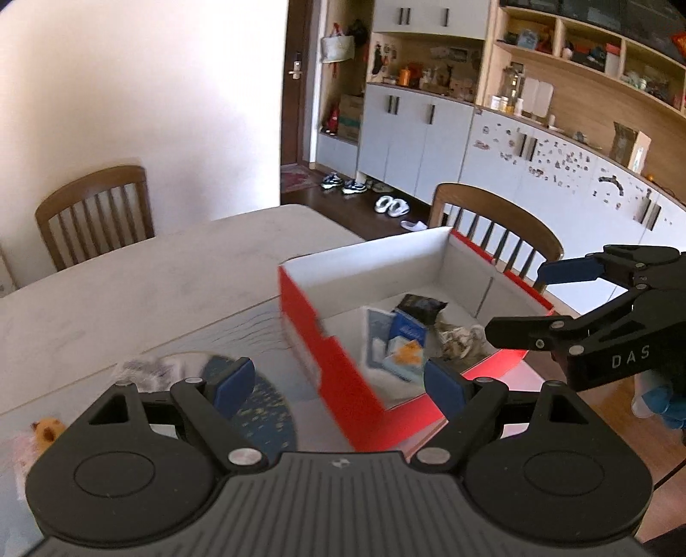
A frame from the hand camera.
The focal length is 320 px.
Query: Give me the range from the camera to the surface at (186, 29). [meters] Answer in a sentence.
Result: Seen from the camera, the surface at (186, 29) lies at a depth of 0.752m.
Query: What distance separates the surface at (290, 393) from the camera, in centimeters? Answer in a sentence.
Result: The camera sees the surface at (290, 393) at a depth of 34.6cm.
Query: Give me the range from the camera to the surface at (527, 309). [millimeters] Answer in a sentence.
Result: In this image, the depth of the surface at (527, 309) is roughly 374mm.
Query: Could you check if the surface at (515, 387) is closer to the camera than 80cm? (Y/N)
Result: Y.
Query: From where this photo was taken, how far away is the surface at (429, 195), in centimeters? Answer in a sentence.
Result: The depth of the surface at (429, 195) is 218.2cm.
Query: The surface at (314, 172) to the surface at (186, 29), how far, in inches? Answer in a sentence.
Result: Taking depth into account, the surface at (314, 172) and the surface at (186, 29) are 90.7in apart.
